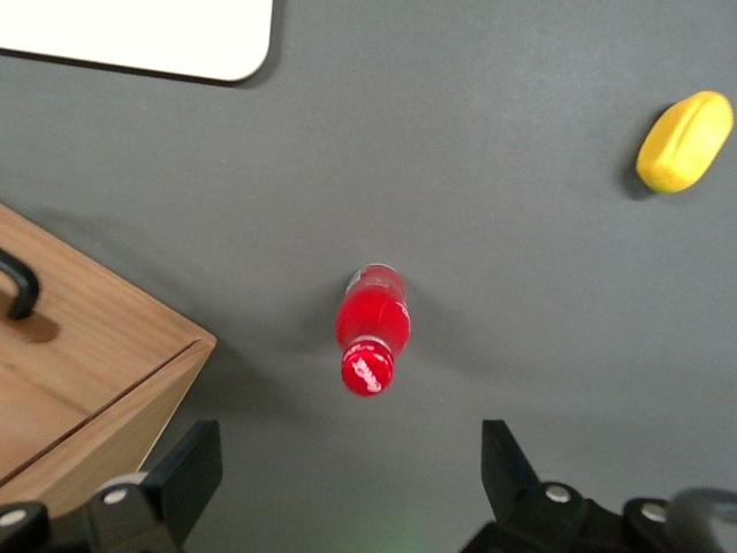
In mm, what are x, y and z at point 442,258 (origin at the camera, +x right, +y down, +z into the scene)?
(63, -17, 407)

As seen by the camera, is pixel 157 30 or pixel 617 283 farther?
pixel 617 283

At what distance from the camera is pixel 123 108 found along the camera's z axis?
15.05 inches

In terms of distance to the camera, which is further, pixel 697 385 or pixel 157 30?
pixel 697 385

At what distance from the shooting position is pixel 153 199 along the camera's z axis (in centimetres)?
39.8

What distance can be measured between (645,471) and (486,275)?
0.268 m

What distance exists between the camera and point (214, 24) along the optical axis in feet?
1.198

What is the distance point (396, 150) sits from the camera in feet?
1.272

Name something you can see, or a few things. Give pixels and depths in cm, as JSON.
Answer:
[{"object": "tray", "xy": [138, 29], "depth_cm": 36.7}, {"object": "coke bottle", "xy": [371, 328], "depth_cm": 26.7}]

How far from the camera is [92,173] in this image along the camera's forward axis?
15.49 inches

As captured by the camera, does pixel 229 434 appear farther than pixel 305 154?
Yes

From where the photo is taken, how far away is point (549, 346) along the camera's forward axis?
1.387 ft

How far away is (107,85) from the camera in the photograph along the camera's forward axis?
0.379 m

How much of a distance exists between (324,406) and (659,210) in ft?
1.184

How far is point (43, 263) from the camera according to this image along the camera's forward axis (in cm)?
35.5

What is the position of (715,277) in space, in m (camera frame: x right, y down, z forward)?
(0.318, 0.000, 0.408)

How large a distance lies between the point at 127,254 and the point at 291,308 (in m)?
0.160

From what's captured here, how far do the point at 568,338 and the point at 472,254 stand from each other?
4.91 inches
